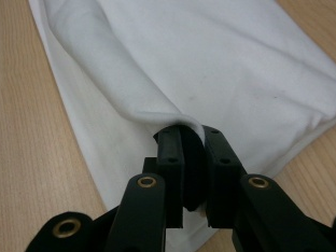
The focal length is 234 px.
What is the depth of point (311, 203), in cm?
13.5
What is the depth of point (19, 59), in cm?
17.0
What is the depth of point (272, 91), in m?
0.168
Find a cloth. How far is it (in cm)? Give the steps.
Pixel: (229, 59)
Edge pixels: (64, 105), (324, 54)
Span in pixels = √((324 - 64)² + (105 - 54)²) = 265 px
Actual span ≈ 20.0 cm
Depth = focal length · actual span / span in pixels = 234 · 20.0 / 265 = 17.7 cm
